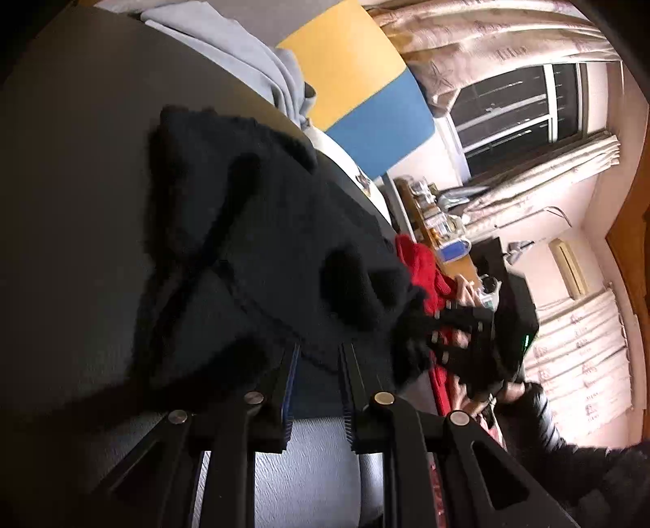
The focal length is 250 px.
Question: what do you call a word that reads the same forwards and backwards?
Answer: it's called a palindrome, like 'level'.

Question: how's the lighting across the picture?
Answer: the room in the background is brightly lit, while the dark cloth and gripper up close look quite shadowy.

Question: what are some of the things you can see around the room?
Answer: curtains, a window, dark and grey cloths, a yellow and blue panel, a cluttered desk

Question: By what amount is the surface at (309, 131) deeper than the black garment at (252, 244)? Reply in plain English.
Answer: Something like 23.0in.

Question: In this picture, how far from the camera is the surface at (418, 199)? Reply in plain English.
Answer: Around 59.3in.

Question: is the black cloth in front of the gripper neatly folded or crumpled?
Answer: crumpled

